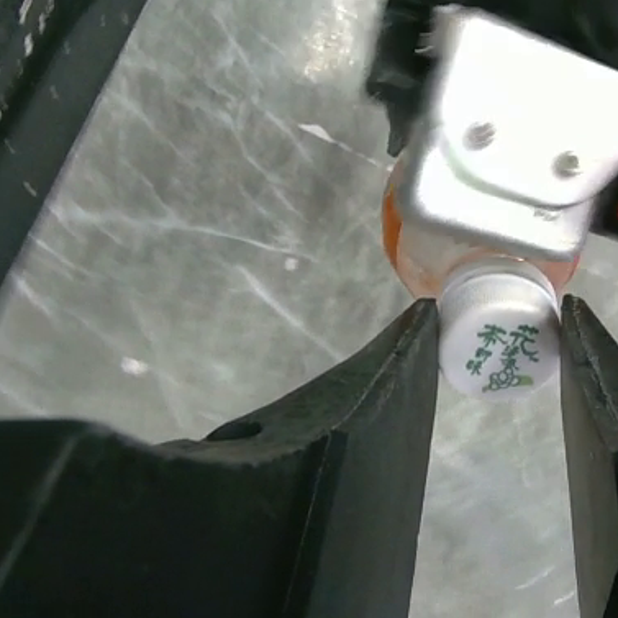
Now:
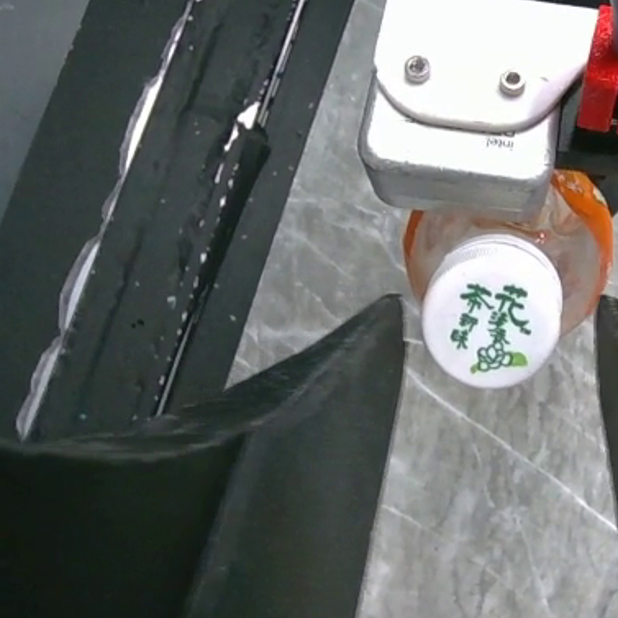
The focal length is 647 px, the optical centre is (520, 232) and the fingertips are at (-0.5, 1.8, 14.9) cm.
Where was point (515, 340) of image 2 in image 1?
[524, 366]
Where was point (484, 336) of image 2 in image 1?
[496, 365]
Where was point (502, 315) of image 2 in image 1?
[514, 348]
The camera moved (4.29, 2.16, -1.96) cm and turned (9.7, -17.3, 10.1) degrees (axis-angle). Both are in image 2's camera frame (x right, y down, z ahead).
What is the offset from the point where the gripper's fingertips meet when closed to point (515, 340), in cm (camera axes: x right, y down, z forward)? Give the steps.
Match in image 1: (524, 366)
Lens distortion: small
With the camera's turn undone = (524, 366) rotated by (-9.7, 17.3, -10.1) degrees = (768, 476)
Parallax in x = 768 - 515 = 253 px
Pixels from centre = 768 - 520 = 248 px
Depth = (focal length · move right - pixels from centre · move ahead) / parallax = (647 · 4.29 - 248 · (-1.96)) / 253 = (2775.63 - (-486.08)) / 253 = 3261.71 / 253 = 12.9 cm
Right of the camera = (x - centre x) · depth / focal length = (515 - 520) · 12.9 / 647 = -0.1 cm
Down from the camera = (y - centre y) · depth / focal length = (340 - 232) · 12.9 / 647 = 2.2 cm
Offset = (right, down, depth) - fingertips = (-0.1, 2.2, 12.9) - (-0.5, 1.8, 14.9) = (0.4, 0.4, -2.0) cm
Is that point where the fingertips would close? maybe
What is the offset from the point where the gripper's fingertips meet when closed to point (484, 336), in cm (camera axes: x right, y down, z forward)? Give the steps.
Match in image 1: (496, 365)
Lens distortion: small
With the camera's turn undone = (496, 365) rotated by (-9.7, 17.3, -10.1) degrees = (736, 477)
Parallax in x = 736 - 484 = 252 px
Pixels from centre = 736 - 520 = 216 px
Depth = (focal length · move right - pixels from centre · move ahead) / parallax = (647 · 4.29 - 216 · (-1.96)) / 252 = (2775.63 - (-423.36)) / 252 = 3198.99 / 252 = 12.7 cm
Right of the camera = (x - centre x) · depth / focal length = (484 - 520) · 12.7 / 647 = -0.7 cm
Down from the camera = (y - centre y) · depth / focal length = (336 - 232) · 12.7 / 647 = 2.0 cm
Offset = (right, down, depth) - fingertips = (-0.7, 2.0, 12.7) - (-0.5, 1.8, 14.9) = (-0.2, 0.2, -2.2) cm
Is that point where the fingertips would close? maybe
